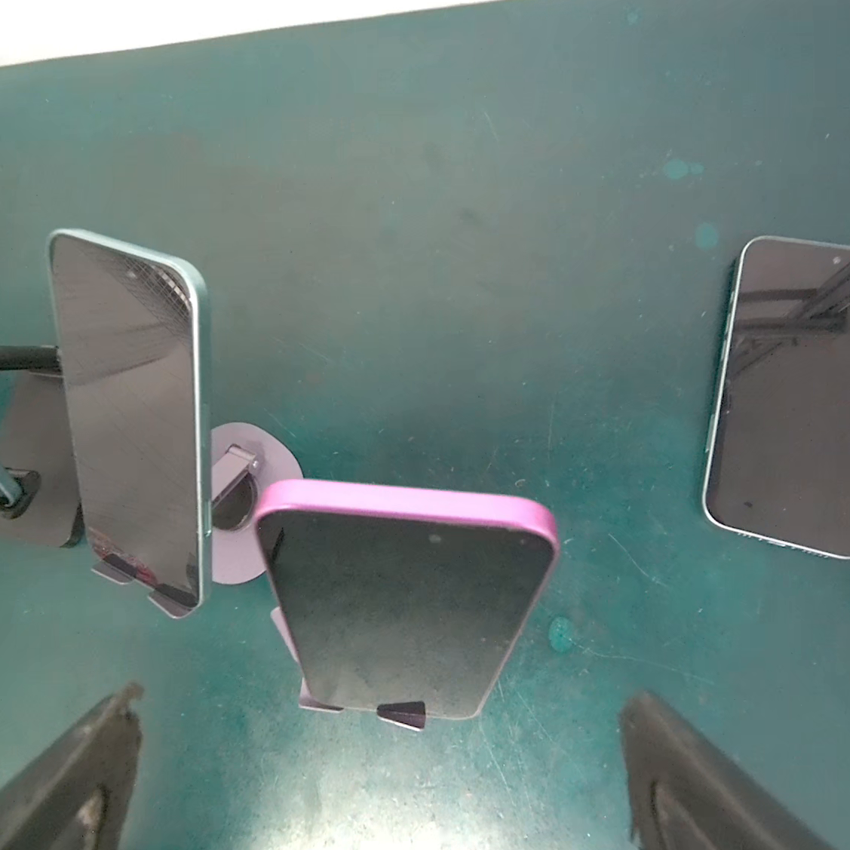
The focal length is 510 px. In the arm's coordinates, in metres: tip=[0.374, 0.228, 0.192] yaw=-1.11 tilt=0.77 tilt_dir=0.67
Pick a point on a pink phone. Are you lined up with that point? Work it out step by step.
Pink phone: pixel (403, 607)
Going straight down, the gripper lands at: (420, 665)
Offset right in the image ~ 0.000 m
Offset up in the image ~ 0.017 m
Image right, in the arm's axes = (cos(yaw), sin(yaw)) = (cos(-1.11), sin(-1.11)) = (0.445, -0.896)
Image up, in the arm's axes = (-sin(yaw), cos(yaw)) = (0.896, 0.445)
Move = offset right * image right + offset up * image up = 0.000 * (0.445, -0.896) + 0.017 * (0.896, 0.445) = (0.015, 0.008) m
Target = tip + move = (0.374, 0.228) + (0.015, 0.008) = (0.389, 0.236) m
Length of the move = sqrt(0.015**2 + 0.008**2) = 0.017 m
Lined up (within 0.02 m)? 0.017 < 0.02, so yes
